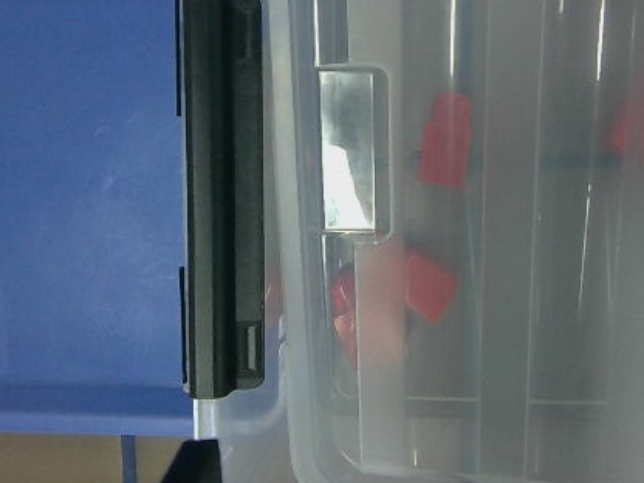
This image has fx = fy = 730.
The depth of the spot at pixel (212, 178) is 31 centimeters.
The real-world distance between the spot at pixel (232, 121) and the spot at pixel (50, 144) is approximately 24 centimeters.
The range from the camera to the spot at pixel (232, 121) is 32 centimeters.
